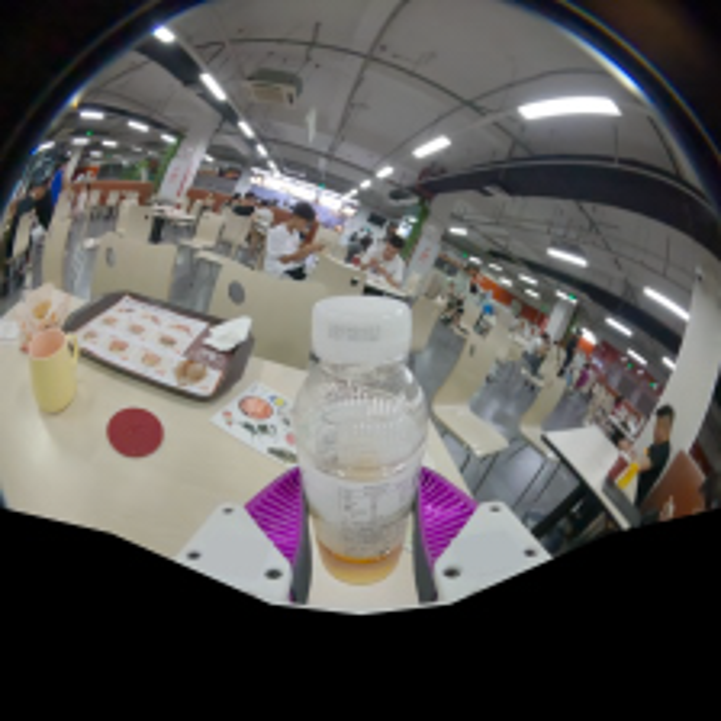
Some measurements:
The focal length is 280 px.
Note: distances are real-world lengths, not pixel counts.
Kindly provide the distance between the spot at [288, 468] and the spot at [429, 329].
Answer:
6.3 feet
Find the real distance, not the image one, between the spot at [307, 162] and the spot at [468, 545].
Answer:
28.1 feet
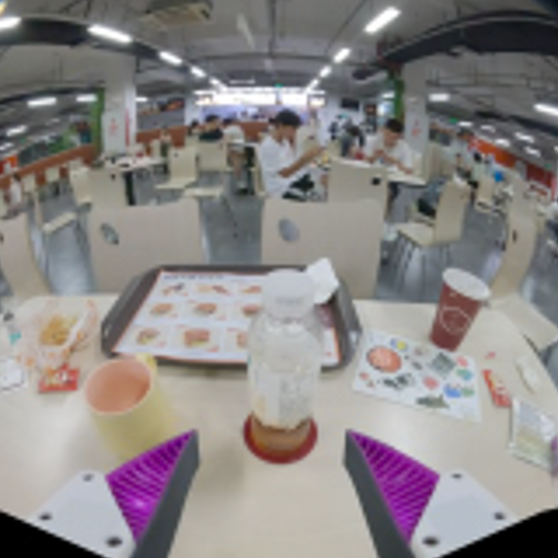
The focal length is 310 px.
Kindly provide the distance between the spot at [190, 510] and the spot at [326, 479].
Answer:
0.5 feet
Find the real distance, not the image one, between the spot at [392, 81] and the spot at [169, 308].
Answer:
25.2 feet
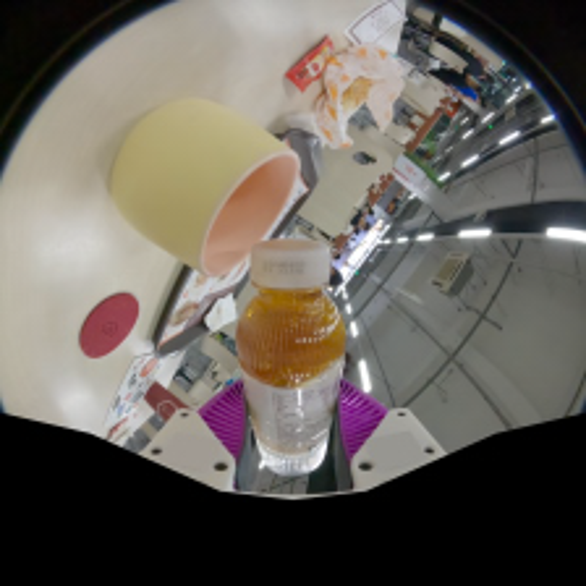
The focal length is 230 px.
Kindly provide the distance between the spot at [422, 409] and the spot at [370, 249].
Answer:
19.5 feet
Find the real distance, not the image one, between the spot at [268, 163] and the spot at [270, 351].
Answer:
0.3 feet
